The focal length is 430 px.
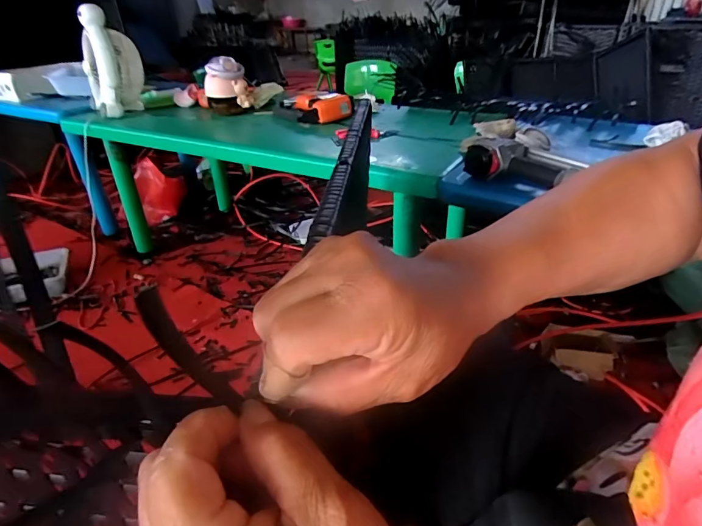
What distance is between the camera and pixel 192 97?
1.396 meters

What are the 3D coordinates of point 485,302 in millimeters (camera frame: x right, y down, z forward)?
(63, 19, 199)

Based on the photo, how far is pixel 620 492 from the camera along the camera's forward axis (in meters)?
0.236

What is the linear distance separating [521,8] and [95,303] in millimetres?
2237

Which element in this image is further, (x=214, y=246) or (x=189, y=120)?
(x=214, y=246)

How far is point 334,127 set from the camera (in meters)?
1.136

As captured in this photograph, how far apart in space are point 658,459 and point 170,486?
0.692 ft

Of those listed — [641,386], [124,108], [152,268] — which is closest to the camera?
[641,386]

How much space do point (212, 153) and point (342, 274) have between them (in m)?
0.964

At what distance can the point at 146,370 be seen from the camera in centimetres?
102.4

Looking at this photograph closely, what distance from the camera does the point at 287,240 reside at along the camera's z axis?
1593mm

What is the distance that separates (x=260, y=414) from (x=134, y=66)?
1555mm

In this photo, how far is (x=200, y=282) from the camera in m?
1.392

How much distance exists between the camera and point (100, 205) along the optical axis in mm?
1634

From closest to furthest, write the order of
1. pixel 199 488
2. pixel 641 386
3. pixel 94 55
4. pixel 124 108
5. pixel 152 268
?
1. pixel 199 488
2. pixel 641 386
3. pixel 94 55
4. pixel 124 108
5. pixel 152 268

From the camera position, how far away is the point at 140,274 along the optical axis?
1414mm

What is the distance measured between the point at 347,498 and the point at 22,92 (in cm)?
196.1

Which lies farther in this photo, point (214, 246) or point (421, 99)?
point (214, 246)

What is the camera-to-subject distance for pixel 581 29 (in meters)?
2.103

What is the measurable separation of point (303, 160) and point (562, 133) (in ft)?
2.047

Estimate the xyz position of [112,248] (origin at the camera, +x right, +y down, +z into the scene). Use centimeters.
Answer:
(-89.8, -5.4, 161.1)

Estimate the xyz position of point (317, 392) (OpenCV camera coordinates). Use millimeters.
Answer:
(-13, 51, 169)
